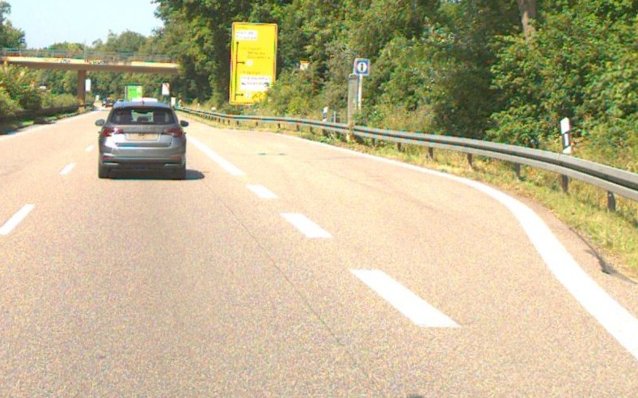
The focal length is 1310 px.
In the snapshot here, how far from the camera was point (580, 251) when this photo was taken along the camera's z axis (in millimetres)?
14119

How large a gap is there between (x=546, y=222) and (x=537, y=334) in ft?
27.9

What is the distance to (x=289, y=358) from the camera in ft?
26.3

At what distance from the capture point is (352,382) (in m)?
7.33

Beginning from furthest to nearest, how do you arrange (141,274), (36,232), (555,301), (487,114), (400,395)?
(487,114)
(36,232)
(141,274)
(555,301)
(400,395)

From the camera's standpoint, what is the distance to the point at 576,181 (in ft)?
76.2

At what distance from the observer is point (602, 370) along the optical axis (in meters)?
7.94

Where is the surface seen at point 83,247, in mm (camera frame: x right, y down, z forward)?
(-2455, 487, 13555)

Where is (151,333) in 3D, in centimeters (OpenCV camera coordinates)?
(-112, 85, 870)

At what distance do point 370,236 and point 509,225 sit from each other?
2.30 meters

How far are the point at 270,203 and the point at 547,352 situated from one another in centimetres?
1156

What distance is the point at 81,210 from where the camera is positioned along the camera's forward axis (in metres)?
18.2

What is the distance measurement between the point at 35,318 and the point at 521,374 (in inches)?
136

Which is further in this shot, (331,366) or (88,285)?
(88,285)

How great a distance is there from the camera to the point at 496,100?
114ft

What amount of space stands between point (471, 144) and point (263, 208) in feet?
39.7

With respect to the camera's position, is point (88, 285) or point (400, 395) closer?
point (400, 395)

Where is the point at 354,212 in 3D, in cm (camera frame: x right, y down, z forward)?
(47, 18, 1816)

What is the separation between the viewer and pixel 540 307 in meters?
10.2

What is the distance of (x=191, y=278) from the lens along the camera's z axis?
11258 millimetres

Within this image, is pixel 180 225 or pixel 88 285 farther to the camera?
pixel 180 225

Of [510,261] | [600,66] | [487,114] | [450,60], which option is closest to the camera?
[510,261]

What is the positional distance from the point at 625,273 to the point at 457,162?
1986 cm
